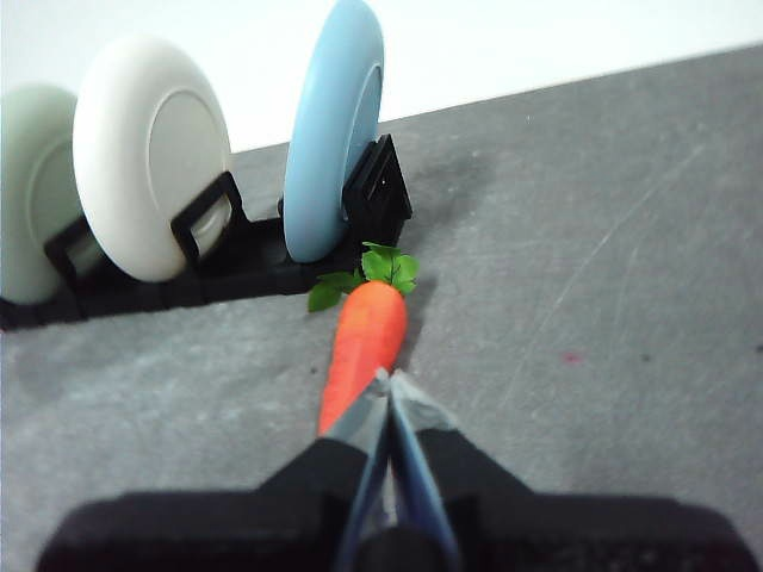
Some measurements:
Operator: Is the carrot at <364, 340> right of the gripper or left of it?
Robot: Left.
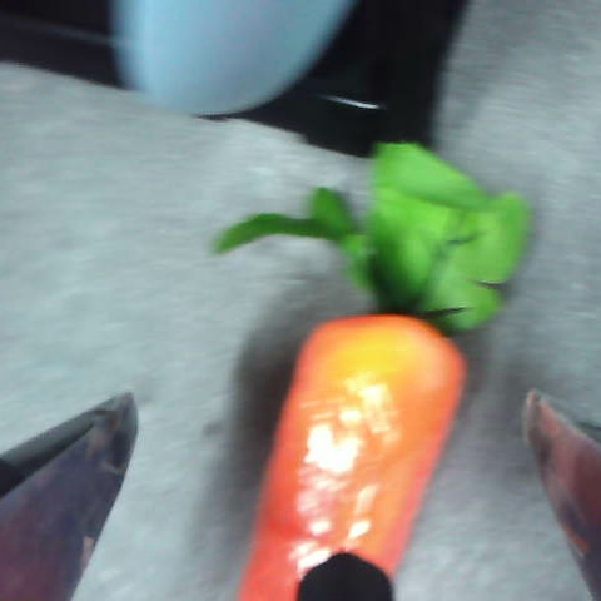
Operator: Is the blue plate at <227, 44> right of the gripper or left of it?
Robot: Left.
